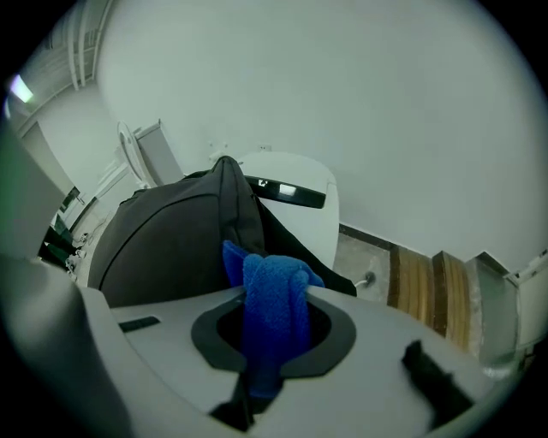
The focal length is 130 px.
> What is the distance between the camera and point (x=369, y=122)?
Depth: 0.328 m.
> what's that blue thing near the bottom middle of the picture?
it's a fuzzy blue cloth, like a small towel.
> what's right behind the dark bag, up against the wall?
a white, rounded appliance-like thing with a black panel on it is behind the bag.
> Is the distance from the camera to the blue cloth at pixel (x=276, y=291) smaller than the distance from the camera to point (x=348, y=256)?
yes
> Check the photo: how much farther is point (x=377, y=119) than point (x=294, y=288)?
0.226 m farther.
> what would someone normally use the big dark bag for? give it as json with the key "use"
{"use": "carrying belongings"}
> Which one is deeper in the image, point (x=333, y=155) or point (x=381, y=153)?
Point (x=333, y=155) is deeper.
